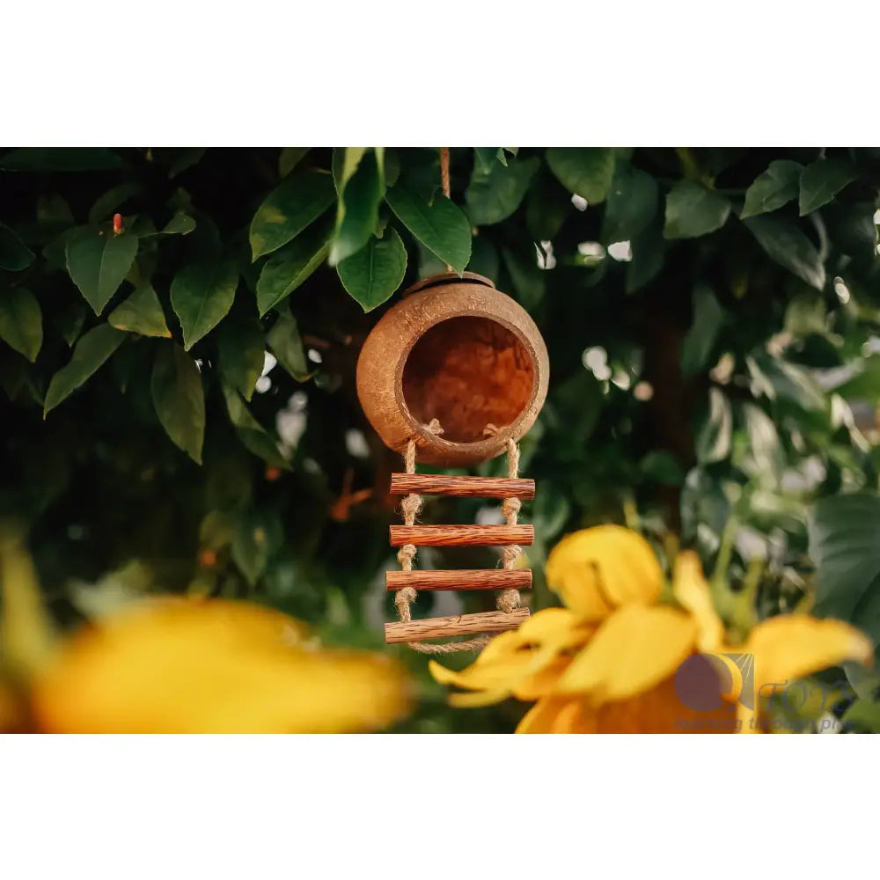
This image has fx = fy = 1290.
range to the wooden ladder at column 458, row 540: 803 millimetres.
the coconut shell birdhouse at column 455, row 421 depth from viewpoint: 875 millimetres.
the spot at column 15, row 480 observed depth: 996 millimetres.
